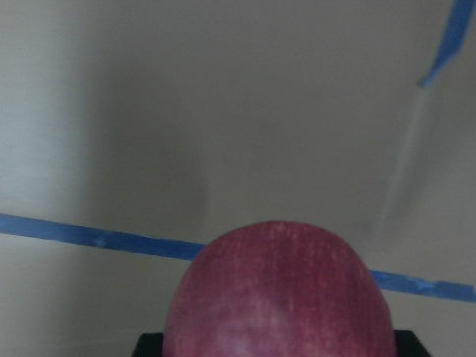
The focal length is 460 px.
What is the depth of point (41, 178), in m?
0.220
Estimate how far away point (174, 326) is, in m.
0.146
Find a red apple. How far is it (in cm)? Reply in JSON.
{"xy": [279, 333], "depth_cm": 13.4}
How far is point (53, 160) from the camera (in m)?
0.217
